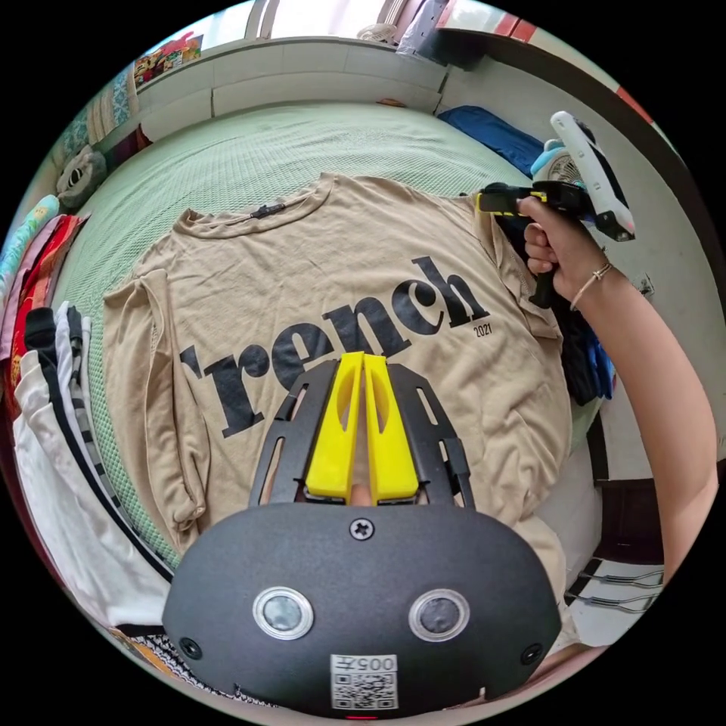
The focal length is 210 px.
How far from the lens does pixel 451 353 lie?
0.24m

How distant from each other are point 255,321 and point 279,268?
0.240 feet

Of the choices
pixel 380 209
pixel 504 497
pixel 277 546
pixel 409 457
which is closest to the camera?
pixel 277 546

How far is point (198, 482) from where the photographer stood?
0.509 feet

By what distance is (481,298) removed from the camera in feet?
0.89

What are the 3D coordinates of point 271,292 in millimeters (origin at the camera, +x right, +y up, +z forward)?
(-109, 87, 220)

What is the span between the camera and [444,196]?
1.088 ft

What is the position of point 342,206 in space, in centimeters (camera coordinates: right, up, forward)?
(-3.7, 24.9, 27.1)

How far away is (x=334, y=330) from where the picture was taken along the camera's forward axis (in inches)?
8.87

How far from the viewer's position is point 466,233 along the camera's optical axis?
0.999 feet

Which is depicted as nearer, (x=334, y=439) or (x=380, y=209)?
(x=334, y=439)

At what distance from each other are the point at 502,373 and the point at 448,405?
0.10 m

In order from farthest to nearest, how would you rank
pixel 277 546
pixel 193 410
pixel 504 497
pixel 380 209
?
pixel 380 209
pixel 504 497
pixel 193 410
pixel 277 546

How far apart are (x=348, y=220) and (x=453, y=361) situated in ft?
0.81

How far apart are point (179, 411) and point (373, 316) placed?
0.23 m

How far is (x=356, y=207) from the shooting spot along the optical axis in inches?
10.83

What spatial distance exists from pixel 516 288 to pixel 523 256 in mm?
73

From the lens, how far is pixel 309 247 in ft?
0.80

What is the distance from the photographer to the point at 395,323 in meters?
0.24

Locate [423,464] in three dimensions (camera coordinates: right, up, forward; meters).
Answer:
(0.020, -0.034, 0.069)

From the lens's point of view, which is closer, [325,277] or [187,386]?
[187,386]

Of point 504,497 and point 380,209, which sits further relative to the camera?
point 380,209
